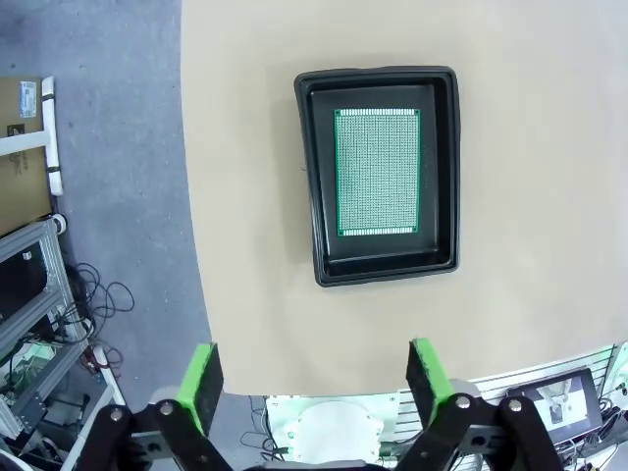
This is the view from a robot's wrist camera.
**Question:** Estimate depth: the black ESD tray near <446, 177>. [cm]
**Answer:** Looks like 30.2 cm.

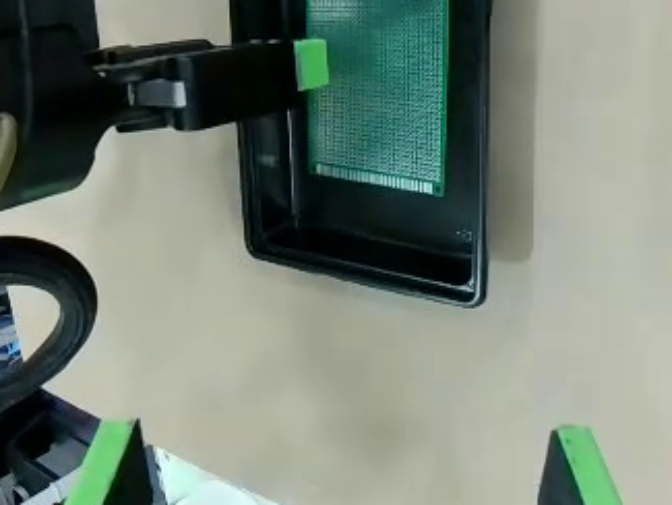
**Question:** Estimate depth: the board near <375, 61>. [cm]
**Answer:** Looks like 34.8 cm.

